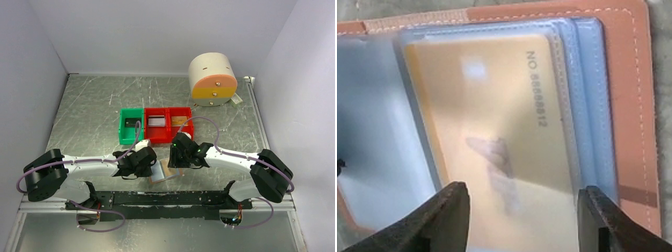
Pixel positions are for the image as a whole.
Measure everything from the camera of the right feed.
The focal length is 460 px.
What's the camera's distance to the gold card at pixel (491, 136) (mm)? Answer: 163 millimeters
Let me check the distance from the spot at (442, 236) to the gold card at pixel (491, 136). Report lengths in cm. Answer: 4.8 centimeters
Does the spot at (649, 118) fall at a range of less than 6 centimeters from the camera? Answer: No
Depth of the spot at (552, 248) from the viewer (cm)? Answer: 17.5 centimeters
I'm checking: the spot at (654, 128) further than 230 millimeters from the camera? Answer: No
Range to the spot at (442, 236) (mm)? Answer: 124 millimeters
